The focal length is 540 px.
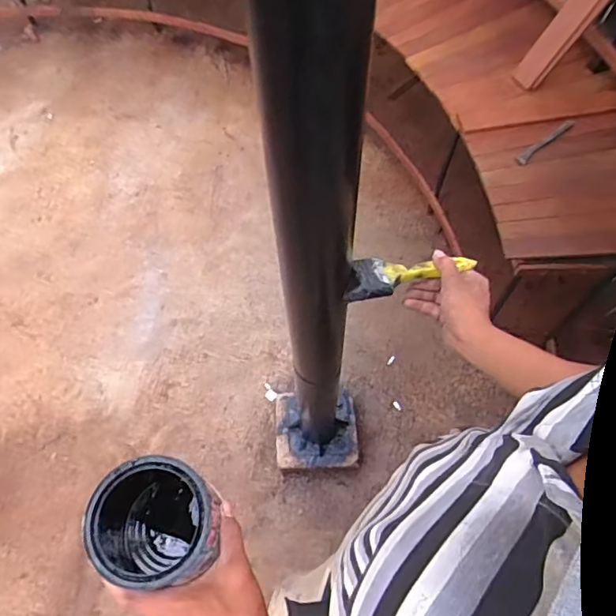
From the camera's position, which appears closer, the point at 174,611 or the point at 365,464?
the point at 174,611

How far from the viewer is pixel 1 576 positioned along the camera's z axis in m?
1.375

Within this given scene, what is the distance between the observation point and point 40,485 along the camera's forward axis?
1.478 meters

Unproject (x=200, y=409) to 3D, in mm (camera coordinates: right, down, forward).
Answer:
(-309, 293, 1555)

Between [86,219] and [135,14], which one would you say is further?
[135,14]

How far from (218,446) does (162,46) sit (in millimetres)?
1841

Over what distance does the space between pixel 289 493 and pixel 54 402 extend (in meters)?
0.748

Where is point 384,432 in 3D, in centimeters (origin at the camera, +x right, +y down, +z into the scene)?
(21.4, 35.0, 151.2)

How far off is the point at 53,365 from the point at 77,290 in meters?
0.264

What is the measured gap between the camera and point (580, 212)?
4.084ft

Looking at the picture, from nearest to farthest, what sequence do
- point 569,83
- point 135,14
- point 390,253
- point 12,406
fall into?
point 569,83 < point 12,406 < point 390,253 < point 135,14

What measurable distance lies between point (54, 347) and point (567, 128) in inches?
62.44

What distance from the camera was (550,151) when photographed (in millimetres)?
1329

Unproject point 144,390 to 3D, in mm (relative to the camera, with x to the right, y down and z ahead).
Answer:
(-481, 243, 1587)

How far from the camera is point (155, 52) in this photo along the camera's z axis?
2402mm

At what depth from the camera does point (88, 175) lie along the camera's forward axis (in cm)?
199.3

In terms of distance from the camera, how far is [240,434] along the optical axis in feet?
5.008

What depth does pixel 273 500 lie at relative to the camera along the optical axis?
1.433m

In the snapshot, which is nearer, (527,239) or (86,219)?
(527,239)

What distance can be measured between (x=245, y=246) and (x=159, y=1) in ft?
4.433

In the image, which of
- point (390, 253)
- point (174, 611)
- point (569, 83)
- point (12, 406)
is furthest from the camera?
point (390, 253)

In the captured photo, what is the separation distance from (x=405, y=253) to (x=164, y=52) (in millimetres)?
1471

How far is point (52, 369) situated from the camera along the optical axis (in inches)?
64.18
